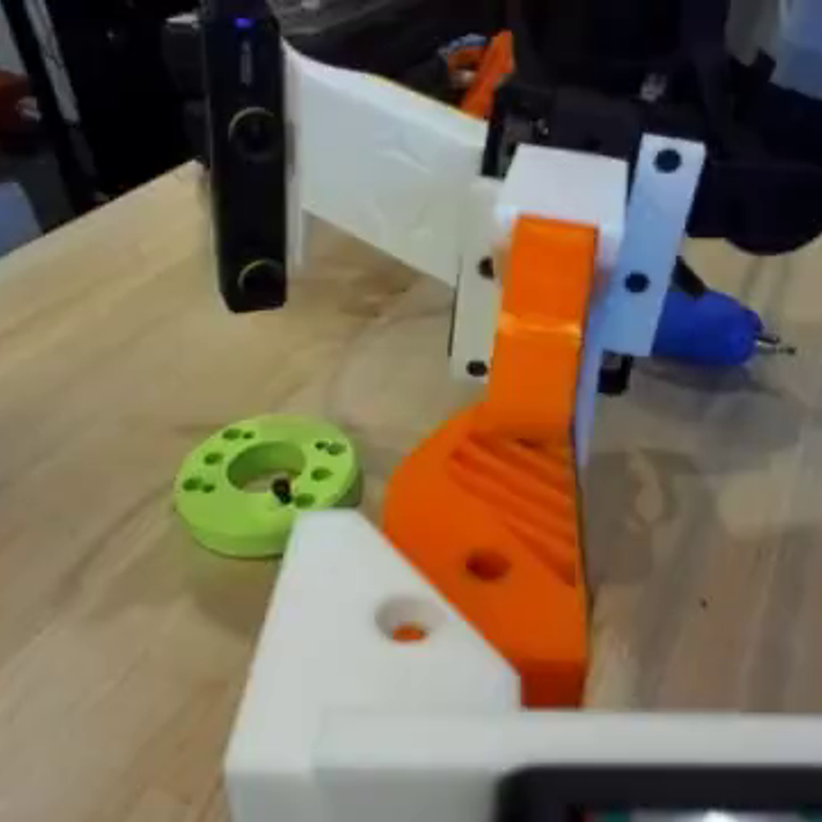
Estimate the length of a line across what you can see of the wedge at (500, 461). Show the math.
Physical span: about 3.7 cm
Edges: (404, 459), (575, 463)
Apparent span = sqrt((575 - 404)^2 + (463 - 459)^2) = 171 px
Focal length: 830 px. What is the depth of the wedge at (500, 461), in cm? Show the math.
Depth = focal length * physical span / apparent span = 830 * 3.7 / 171 = 18.0 cm
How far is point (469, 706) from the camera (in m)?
0.133
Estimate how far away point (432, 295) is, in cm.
58.0
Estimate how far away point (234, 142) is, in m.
0.315
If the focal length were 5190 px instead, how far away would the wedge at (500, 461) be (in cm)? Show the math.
Depth = focal length * physical span / apparent span = 5190 * 3.7 / 171 = 112.3 cm
